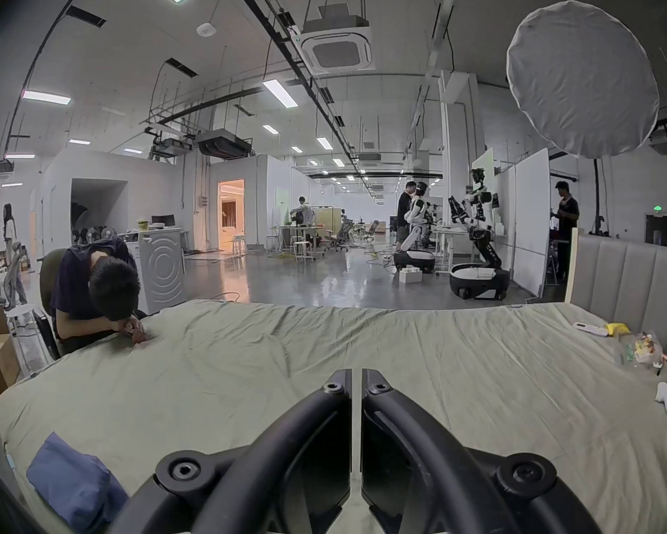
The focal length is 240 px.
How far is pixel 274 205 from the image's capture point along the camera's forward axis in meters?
7.20

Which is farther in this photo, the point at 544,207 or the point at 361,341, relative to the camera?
the point at 544,207

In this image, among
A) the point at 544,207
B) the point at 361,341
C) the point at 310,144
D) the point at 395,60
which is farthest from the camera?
the point at 310,144

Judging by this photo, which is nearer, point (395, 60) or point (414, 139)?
point (395, 60)

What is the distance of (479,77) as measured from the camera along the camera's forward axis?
174.56 inches

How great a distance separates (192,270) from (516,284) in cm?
594.0

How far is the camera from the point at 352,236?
273.26 inches

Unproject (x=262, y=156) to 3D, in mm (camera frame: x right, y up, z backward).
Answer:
(-2218, 3357, -6758)

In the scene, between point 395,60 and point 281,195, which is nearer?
point 395,60

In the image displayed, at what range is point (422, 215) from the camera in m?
3.80

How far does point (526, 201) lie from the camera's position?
2388mm

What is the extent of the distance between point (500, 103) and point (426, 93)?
2458 mm

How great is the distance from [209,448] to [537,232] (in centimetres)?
324.9

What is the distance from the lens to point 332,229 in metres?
6.95

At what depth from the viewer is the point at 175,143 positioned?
5.65 metres

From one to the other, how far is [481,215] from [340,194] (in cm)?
547.9

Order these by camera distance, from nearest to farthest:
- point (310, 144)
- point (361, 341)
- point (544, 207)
point (361, 341), point (544, 207), point (310, 144)

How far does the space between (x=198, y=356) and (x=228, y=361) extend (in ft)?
0.35

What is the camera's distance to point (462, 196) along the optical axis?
5137mm

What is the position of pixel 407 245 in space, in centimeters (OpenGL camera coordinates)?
(125.2, 37.4, -400.6)

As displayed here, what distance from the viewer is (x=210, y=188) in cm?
705.0

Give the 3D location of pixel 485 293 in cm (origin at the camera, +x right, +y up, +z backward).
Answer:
(168.7, -30.1, -234.5)

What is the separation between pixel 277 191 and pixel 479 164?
18.814 feet
